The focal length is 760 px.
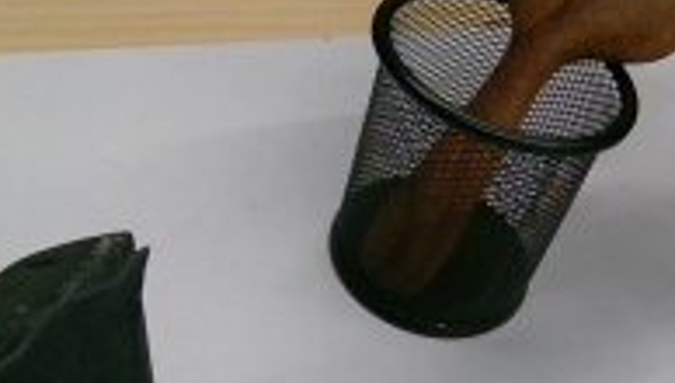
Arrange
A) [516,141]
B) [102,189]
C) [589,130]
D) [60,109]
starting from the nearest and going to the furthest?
[516,141], [589,130], [102,189], [60,109]

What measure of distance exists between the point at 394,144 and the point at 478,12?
2.71 inches

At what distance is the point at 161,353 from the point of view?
0.838 feet

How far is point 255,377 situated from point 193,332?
27mm

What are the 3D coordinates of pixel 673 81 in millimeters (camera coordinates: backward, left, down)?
(-461, -214, -71)

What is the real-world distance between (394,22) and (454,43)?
0.118 ft

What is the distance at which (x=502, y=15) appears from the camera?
0.278 m

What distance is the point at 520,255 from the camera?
0.839 ft

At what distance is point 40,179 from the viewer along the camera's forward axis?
305mm

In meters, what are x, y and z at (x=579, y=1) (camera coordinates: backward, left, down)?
(-0.249, -0.081, -0.064)

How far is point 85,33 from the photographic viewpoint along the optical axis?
0.410 meters

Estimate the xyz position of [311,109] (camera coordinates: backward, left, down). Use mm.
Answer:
(-367, 10, -38)

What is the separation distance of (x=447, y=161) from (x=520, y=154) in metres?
0.023

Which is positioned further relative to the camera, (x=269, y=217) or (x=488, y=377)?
(x=269, y=217)

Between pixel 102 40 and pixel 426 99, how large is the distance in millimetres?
241

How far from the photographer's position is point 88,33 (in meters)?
0.410

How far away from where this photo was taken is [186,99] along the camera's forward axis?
0.356 metres

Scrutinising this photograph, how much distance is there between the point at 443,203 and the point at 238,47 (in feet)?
0.619

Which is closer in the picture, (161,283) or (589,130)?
(589,130)

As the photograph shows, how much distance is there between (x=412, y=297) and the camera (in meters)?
0.272

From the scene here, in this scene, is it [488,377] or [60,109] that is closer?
[488,377]

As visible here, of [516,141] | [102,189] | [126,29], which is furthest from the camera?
[126,29]

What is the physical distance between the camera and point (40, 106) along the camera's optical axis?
13.22 inches
